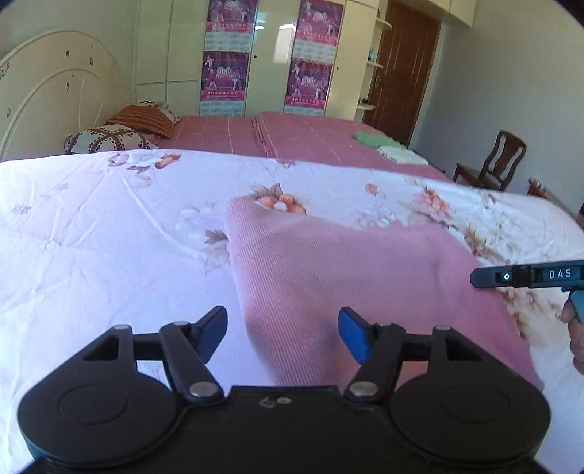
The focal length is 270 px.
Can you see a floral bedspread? yes
